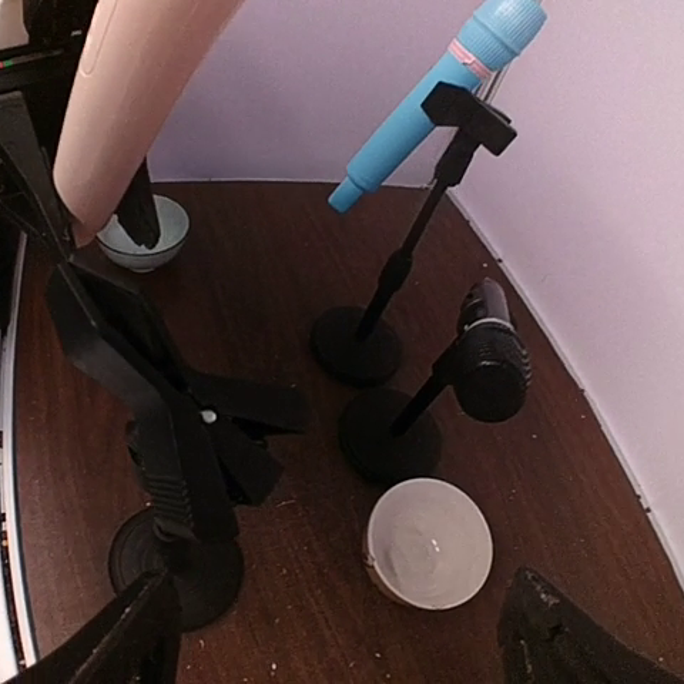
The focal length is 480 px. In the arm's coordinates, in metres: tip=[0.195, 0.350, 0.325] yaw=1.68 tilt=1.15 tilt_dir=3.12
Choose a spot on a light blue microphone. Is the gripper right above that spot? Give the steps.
Light blue microphone: at (500, 29)
Where the gripper would land: (227, 659)
Error right in the image ≈ 0.096 m
Error up in the image ≈ 0.309 m
Image right, in the arm's axes = (cos(yaw), sin(yaw)) = (cos(1.68), sin(1.68)) = (-0.109, 0.994)
Image up, in the arm's axes = (-sin(yaw), cos(yaw)) = (-0.994, -0.109)
Move = error right × image right + error up × image up = 0.096 × (-0.109, 0.994) + 0.309 × (-0.994, -0.109) = (-0.318, 0.062) m
Goal = tip + move = (0.195, 0.350) + (-0.318, 0.062) = (-0.123, 0.412) m
Length of the move = √((-0.318)² + 0.062²) = 0.324 m
Lined up (within 0.02 m)? 0.324 ≥ 0.02, so no
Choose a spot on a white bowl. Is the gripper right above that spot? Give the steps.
White bowl: at (428, 545)
Where the gripper would land: (227, 659)
Error right in the image ≈ 0.173 m
Error up in the image ≈ 0.109 m
Image right, in the arm's axes = (cos(yaw), sin(yaw)) = (cos(1.68), sin(1.68)) = (-0.109, 0.994)
Image up, in the arm's axes = (-sin(yaw), cos(yaw)) = (-0.994, -0.109)
Move = error right × image right + error up × image up = 0.173 × (-0.109, 0.994) + 0.109 × (-0.994, -0.109) = (-0.127, 0.160) m
Goal = tip + move = (0.195, 0.350) + (-0.127, 0.160) = (0.068, 0.510) m
Length of the move = √((-0.127)² + 0.160²) = 0.204 m
Lined up (within 0.02 m)? 0.204 ≥ 0.02, so no
